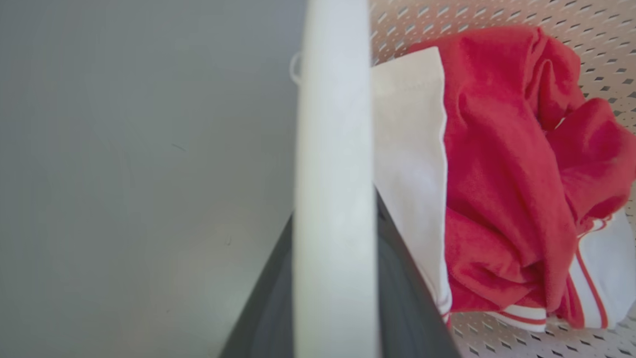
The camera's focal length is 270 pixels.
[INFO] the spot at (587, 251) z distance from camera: 14.2 cm
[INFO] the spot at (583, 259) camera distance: 14.1 cm
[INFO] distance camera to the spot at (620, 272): 14.0 cm
